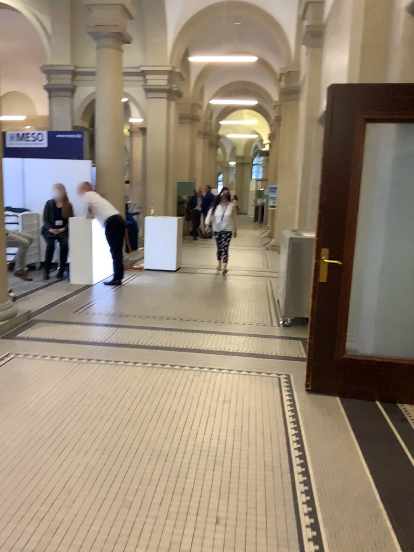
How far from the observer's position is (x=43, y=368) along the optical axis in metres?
3.65

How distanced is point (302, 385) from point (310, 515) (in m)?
1.46

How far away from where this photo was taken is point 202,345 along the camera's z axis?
4.44 m

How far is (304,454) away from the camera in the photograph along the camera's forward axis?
101 inches

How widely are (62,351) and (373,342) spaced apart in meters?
2.66

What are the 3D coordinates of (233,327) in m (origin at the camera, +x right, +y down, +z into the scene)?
(0.28, 0.61, 4.86)

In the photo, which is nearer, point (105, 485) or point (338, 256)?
point (105, 485)

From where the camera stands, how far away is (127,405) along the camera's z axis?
10.2ft

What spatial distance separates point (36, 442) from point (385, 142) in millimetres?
3238

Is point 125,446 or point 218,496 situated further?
point 125,446

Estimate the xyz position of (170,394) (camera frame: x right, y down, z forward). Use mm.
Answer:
(-258, 897, 3301)

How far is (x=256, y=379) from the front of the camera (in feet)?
12.0

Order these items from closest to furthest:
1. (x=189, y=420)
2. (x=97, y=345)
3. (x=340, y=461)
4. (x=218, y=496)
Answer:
(x=218, y=496)
(x=340, y=461)
(x=189, y=420)
(x=97, y=345)

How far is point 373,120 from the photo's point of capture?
3.03 meters

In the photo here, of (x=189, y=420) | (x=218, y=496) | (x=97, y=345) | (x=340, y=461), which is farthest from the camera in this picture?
(x=97, y=345)

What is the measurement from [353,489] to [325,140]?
2.15 meters

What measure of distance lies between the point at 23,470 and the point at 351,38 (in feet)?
13.4

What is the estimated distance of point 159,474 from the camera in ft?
7.73

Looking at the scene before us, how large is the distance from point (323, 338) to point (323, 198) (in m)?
0.99

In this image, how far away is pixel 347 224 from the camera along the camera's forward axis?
3164 millimetres

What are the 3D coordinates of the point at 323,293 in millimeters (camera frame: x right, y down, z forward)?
(818, 163, 3201)

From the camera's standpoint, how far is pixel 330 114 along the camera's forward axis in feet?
10.0

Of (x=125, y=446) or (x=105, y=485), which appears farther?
(x=125, y=446)
